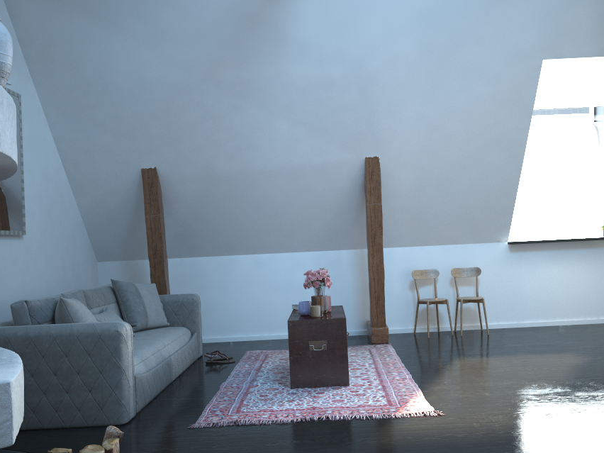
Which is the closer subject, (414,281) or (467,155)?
(467,155)

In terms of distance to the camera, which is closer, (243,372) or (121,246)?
(243,372)

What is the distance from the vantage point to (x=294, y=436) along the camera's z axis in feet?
11.2

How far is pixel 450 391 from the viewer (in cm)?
419

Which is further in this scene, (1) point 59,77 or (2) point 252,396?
(1) point 59,77

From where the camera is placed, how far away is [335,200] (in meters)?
6.55

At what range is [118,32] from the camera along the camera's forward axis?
17.8 ft

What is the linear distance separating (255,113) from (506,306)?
3474 millimetres

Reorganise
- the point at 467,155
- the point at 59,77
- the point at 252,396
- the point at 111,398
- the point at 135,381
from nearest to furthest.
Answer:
the point at 111,398 → the point at 135,381 → the point at 252,396 → the point at 59,77 → the point at 467,155

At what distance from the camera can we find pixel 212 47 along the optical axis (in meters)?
5.50

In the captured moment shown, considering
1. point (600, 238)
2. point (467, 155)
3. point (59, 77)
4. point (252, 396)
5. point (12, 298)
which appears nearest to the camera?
point (252, 396)

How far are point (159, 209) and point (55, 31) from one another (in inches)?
73.6

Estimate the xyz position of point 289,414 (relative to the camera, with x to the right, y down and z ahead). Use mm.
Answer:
(-75, 1148, 3848)

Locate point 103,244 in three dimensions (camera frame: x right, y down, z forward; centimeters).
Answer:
(-216, 20, 692)

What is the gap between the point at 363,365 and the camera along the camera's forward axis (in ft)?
17.2

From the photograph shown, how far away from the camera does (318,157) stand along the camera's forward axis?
6.21 meters

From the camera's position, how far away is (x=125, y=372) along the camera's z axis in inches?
152

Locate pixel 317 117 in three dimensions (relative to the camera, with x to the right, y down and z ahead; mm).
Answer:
(145, -1031, 5932)

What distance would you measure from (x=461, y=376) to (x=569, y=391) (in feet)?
2.75

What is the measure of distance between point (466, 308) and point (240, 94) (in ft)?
11.1

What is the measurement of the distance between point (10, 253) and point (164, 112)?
1.82m

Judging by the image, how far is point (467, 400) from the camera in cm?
394

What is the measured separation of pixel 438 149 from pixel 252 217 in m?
2.06
